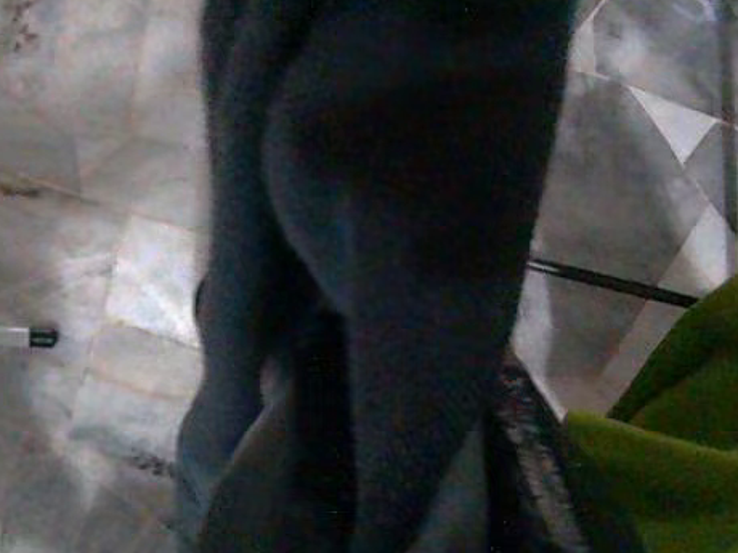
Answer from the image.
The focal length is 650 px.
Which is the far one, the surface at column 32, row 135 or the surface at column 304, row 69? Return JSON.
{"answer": "surface at column 32, row 135"}
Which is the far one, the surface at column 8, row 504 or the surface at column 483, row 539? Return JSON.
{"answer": "surface at column 8, row 504"}
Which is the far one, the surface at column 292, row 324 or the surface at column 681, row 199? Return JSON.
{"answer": "surface at column 681, row 199"}
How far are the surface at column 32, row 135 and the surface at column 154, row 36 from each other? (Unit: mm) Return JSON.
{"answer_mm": 220}
